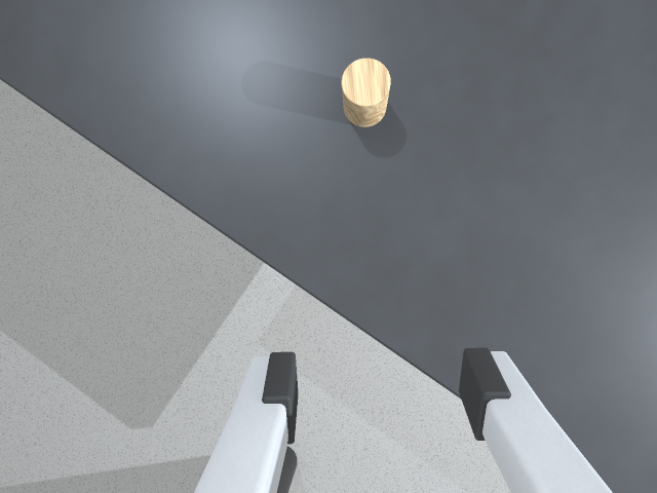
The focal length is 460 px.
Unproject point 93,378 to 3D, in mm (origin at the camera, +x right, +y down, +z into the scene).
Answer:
(-679, 382, 1333)

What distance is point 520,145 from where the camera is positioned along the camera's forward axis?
0.362 m

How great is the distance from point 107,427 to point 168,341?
0.997 feet

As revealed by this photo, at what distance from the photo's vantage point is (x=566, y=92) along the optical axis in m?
0.361

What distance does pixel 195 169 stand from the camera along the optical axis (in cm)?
37.8

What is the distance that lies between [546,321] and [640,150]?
15.1 cm

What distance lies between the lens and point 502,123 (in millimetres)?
363

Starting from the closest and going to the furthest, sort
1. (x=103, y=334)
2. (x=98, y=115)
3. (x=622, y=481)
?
1. (x=622, y=481)
2. (x=98, y=115)
3. (x=103, y=334)

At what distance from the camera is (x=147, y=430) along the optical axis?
4.312 feet

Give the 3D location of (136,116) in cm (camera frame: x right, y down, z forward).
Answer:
(-16.0, -10.8, 38.4)

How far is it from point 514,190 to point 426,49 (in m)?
0.133

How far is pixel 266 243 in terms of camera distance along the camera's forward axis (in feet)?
1.217

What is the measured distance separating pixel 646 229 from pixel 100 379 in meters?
1.390

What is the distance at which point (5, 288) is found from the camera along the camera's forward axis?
1365 mm

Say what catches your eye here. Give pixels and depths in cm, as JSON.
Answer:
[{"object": "cylinder", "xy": [365, 91], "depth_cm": 32.3}]

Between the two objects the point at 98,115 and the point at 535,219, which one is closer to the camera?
the point at 535,219

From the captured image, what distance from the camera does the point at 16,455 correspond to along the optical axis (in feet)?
4.382
